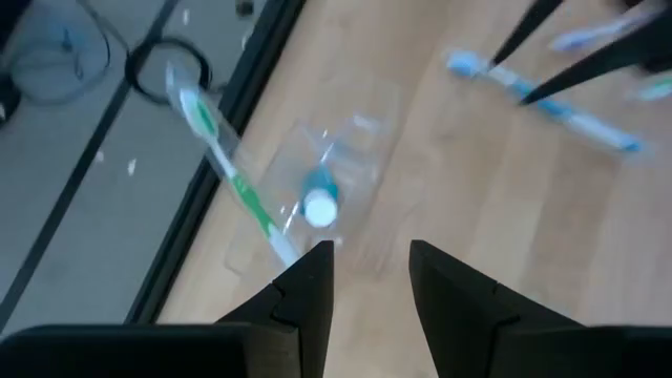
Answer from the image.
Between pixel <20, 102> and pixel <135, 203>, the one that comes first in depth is pixel <135, 203>.
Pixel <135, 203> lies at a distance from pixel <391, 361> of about 1355 millimetres.
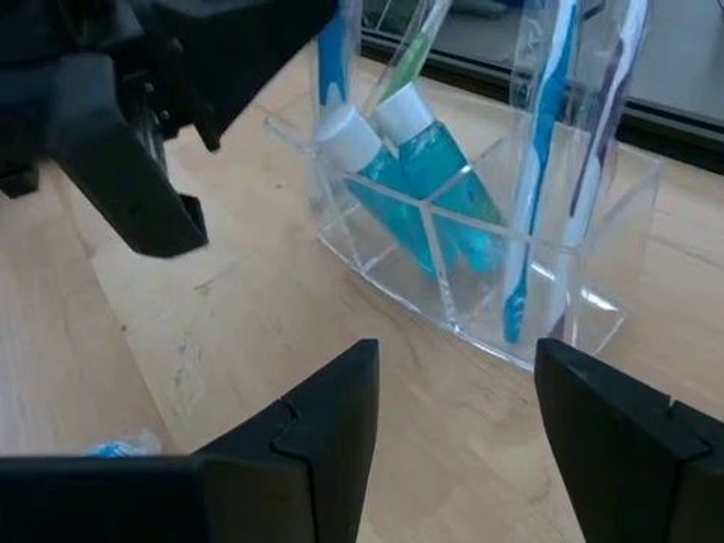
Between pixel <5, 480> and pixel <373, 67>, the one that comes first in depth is pixel <5, 480>.
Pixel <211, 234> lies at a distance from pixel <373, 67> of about 242 millimetres.
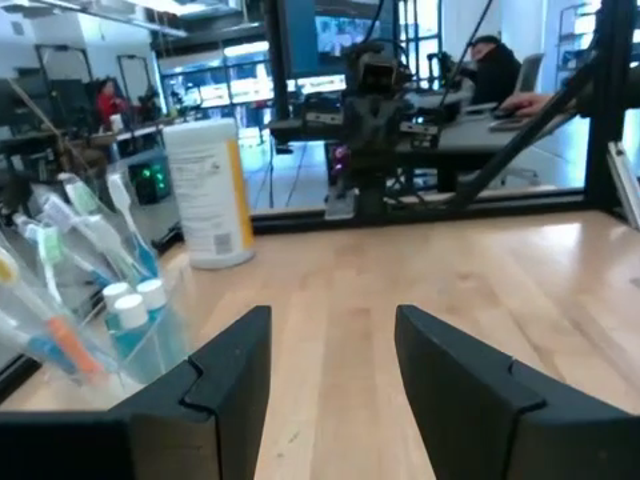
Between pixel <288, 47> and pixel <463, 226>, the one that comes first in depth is pixel <463, 226>.
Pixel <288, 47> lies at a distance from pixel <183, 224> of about 737 millimetres.
